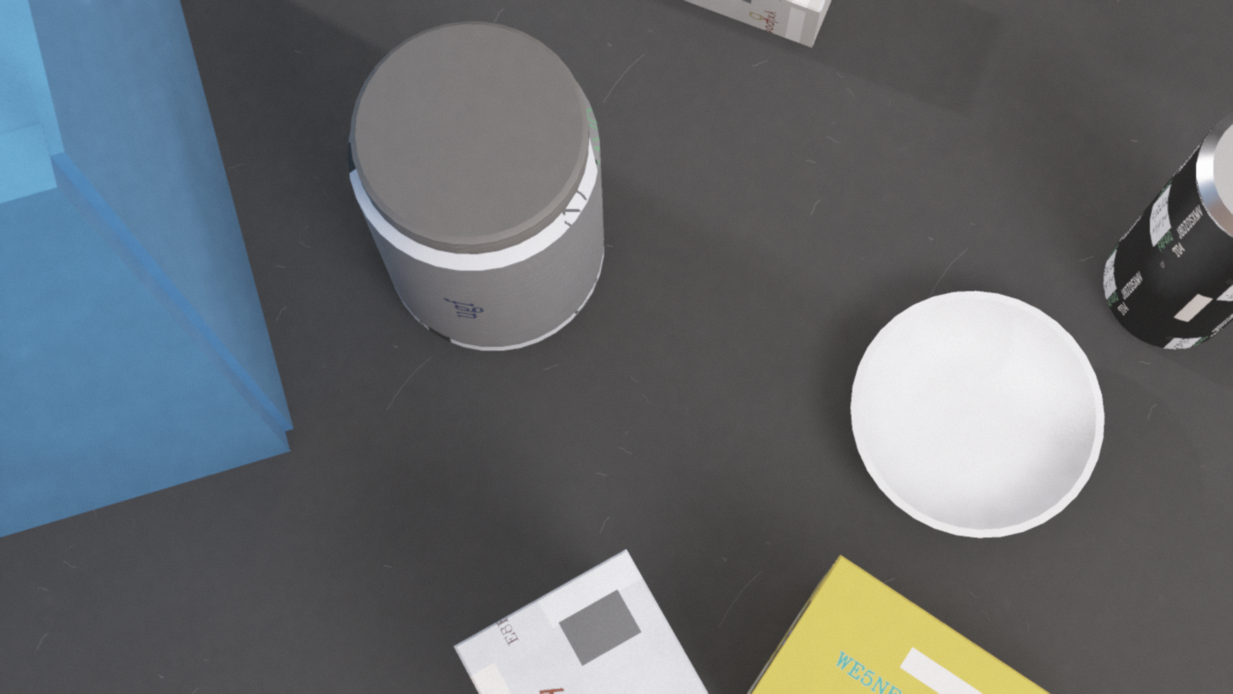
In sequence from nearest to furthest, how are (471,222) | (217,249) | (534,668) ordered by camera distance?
(534,668) → (471,222) → (217,249)

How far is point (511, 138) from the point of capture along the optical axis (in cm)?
61.7

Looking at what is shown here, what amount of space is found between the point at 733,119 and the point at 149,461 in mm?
273

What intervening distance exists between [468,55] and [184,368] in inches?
5.64

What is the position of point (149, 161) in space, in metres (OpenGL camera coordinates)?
(-0.143, 0.057, -0.560)

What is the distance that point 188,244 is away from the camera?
0.589m

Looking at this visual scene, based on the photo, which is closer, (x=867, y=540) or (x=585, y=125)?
(x=585, y=125)

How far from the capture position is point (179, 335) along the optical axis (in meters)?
0.556

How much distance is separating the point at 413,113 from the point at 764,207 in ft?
0.608

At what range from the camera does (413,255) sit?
62.7 cm

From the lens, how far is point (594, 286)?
0.736m

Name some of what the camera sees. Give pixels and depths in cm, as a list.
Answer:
- jar (481, 183): 61.3 cm

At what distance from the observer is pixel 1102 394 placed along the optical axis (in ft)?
2.394

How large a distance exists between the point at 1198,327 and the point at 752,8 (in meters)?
0.220

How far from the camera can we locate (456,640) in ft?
2.317

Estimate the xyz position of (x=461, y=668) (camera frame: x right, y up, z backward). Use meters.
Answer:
(-0.059, -0.124, -0.703)

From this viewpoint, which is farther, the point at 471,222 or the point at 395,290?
the point at 395,290

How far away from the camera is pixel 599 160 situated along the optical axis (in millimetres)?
636
